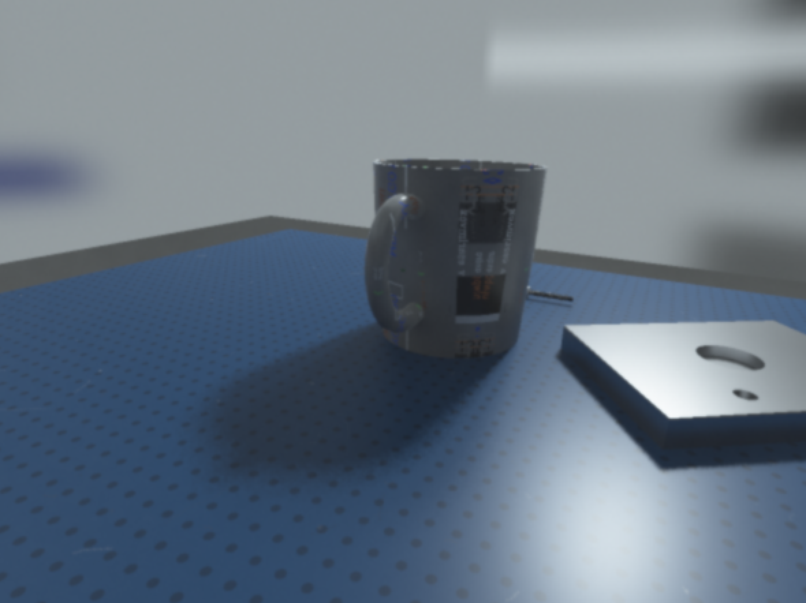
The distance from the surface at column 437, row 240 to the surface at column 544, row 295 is 14 cm.
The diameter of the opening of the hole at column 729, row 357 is 3 cm.
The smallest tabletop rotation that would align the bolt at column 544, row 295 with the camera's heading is 63 degrees.
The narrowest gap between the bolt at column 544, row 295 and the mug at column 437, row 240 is 4 cm.
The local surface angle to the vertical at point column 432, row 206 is 2 degrees.
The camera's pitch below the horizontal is 19 degrees.
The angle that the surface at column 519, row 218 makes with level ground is 87 degrees.
